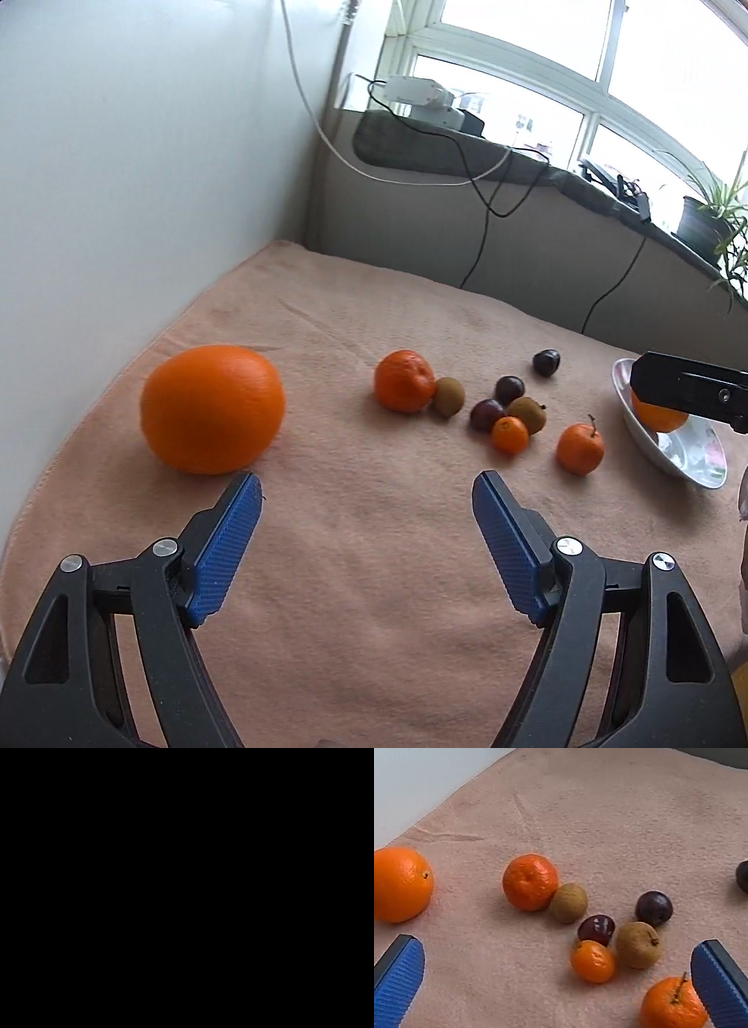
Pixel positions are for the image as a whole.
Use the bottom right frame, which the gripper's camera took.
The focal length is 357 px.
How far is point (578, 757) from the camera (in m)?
0.400
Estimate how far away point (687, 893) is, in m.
0.237
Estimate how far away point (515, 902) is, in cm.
25.6
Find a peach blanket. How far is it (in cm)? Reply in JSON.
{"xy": [564, 803], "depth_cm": 34.7}
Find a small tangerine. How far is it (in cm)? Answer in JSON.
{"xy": [594, 962], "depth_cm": 20.1}
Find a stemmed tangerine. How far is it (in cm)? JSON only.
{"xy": [671, 1010], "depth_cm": 15.7}
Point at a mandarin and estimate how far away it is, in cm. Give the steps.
Location: (530, 882)
Edge pixels: (515, 908), (544, 857)
Apparent size = sqrt((544 - 515)^2 + (908 - 857)^2) = 59 px
Physical size ≈ 4.3 cm
Distance = focal length * physical size / apparent size = 357 * 4.3 / 59 = 26.0 cm
